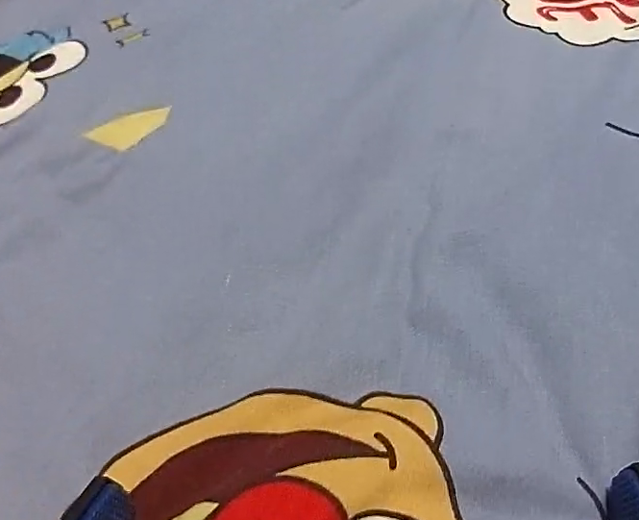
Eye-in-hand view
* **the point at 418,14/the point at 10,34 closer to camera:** The point at 418,14
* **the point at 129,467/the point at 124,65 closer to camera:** The point at 129,467
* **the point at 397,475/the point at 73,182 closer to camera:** The point at 397,475
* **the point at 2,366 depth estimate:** 5.2 inches
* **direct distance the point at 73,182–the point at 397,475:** 5.6 inches
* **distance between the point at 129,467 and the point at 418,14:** 7.6 inches
